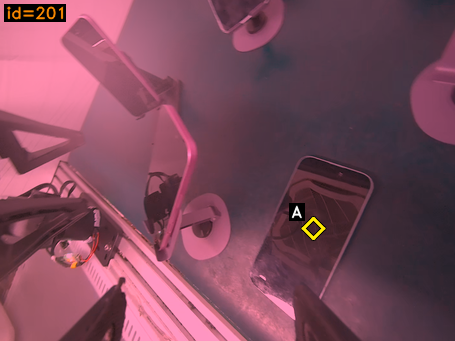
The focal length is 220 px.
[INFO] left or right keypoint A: right
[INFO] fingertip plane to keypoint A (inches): 4
